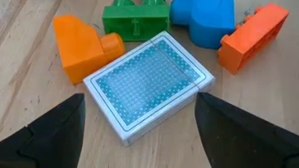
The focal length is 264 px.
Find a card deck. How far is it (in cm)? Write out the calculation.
Position in the image: (149, 84)
Opposite edges: (103, 113), (191, 55)
Span in the image = √((191 - 103)² + (113 - 55)²) = 105 px
True span ≈ 9.1 cm
Depth = focal length · true span / span in the image = 264 · 9.1 / 105 = 22.9 cm
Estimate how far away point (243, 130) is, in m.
0.072
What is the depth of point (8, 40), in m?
0.296
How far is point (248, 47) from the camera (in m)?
0.212
